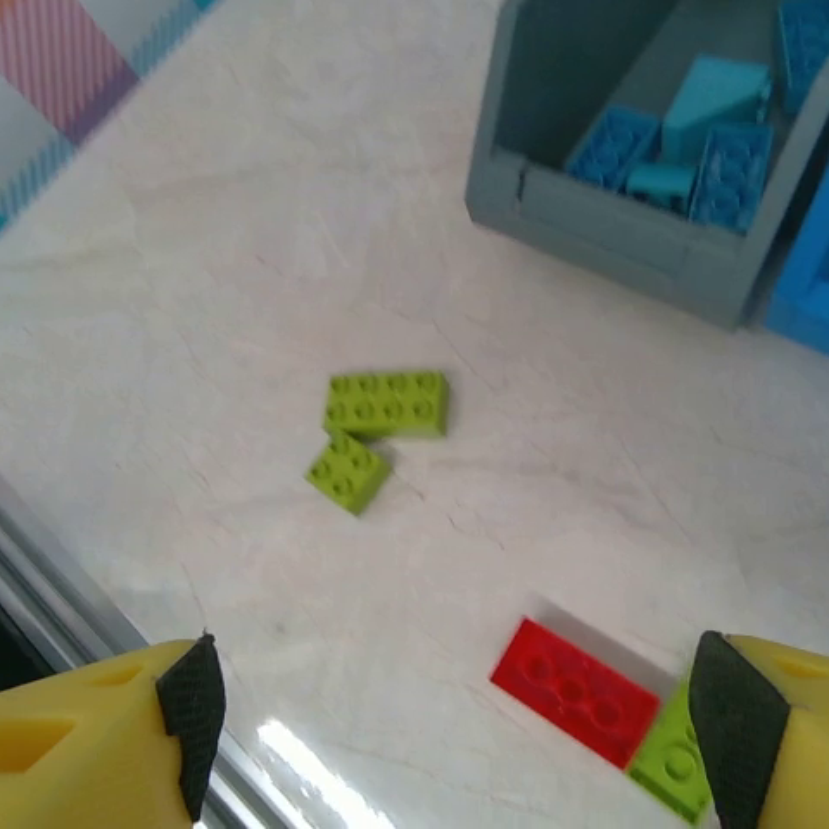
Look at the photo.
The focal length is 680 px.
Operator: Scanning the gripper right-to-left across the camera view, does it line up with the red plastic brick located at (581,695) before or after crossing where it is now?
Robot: before
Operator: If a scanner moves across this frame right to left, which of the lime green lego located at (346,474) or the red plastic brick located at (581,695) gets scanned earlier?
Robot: the red plastic brick
